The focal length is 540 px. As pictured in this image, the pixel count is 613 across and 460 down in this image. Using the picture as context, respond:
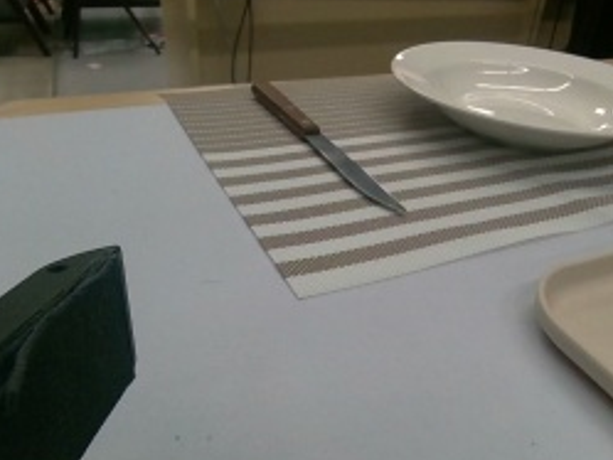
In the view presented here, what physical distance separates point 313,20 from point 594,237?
58.87 inches

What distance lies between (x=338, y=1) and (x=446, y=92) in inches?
52.39

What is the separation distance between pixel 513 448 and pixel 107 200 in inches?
8.79

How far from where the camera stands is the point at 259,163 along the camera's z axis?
1.082 feet

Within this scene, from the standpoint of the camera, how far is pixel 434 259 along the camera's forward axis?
25.1cm

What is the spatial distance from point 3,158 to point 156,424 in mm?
224

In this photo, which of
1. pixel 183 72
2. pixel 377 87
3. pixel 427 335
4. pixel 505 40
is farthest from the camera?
pixel 505 40

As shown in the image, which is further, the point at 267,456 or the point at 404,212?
the point at 404,212

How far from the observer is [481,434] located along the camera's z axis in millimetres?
166

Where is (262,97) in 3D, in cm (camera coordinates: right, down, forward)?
(-3.3, -10.2, 42.2)

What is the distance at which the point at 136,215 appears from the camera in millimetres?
272

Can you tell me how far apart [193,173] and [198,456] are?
0.618 feet

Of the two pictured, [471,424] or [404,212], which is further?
[404,212]

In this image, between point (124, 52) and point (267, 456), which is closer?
point (267, 456)

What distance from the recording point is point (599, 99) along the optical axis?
0.417 m

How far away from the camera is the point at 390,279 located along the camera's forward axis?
236 millimetres

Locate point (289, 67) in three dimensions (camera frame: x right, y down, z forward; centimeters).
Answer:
(-4.9, -49.5, 166.7)

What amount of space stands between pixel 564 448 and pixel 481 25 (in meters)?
1.904

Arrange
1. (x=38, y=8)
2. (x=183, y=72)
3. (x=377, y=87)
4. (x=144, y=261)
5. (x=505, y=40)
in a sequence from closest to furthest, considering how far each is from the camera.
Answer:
1. (x=144, y=261)
2. (x=377, y=87)
3. (x=183, y=72)
4. (x=505, y=40)
5. (x=38, y=8)

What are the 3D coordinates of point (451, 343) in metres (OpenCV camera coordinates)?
(0.056, 0.044, 0.202)

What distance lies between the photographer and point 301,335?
0.204 m

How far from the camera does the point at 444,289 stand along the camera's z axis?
0.759 feet

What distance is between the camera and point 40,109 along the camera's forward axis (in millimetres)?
445
